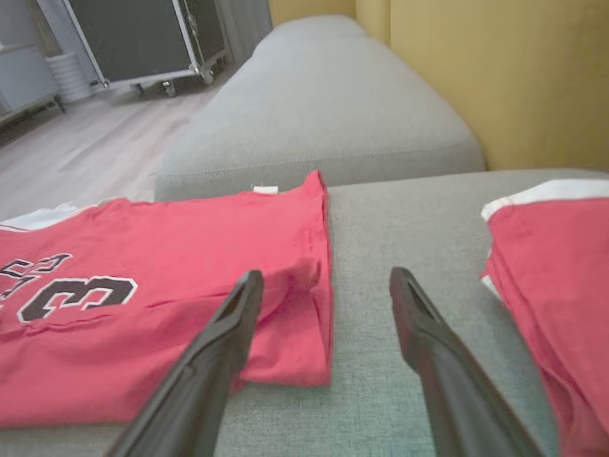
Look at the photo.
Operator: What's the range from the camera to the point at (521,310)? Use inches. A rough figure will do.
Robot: ~5 in
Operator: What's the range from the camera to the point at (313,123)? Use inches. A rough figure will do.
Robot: ~21 in
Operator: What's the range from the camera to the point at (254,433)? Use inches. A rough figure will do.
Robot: ~5 in
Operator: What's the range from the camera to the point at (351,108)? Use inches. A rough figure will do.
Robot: ~22 in
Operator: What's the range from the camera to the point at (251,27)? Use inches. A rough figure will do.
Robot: ~122 in
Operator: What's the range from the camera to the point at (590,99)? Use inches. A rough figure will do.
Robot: ~14 in
